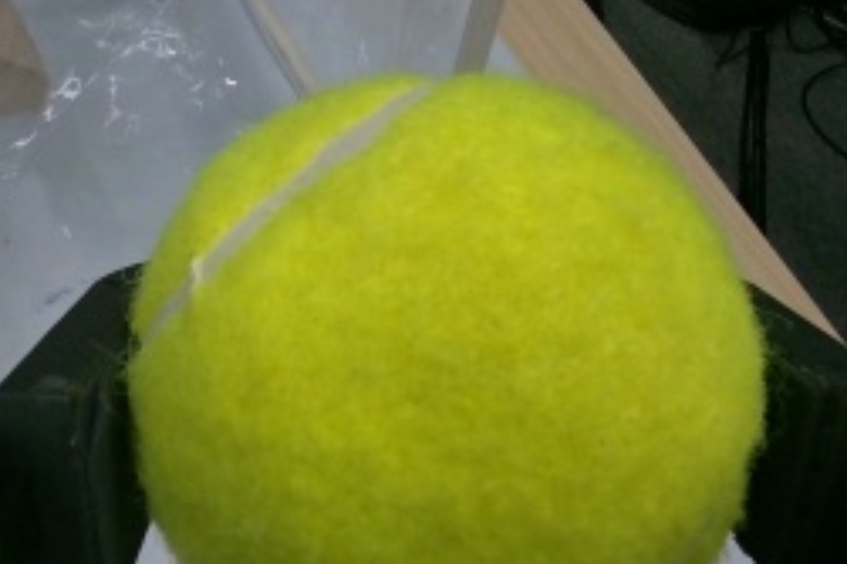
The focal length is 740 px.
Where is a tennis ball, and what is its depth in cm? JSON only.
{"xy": [443, 376], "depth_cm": 6.0}
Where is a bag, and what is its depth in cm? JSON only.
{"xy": [8, 86], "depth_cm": 26.6}
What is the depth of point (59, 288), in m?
0.317
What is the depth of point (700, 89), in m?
1.409
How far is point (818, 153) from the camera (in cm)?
136.9
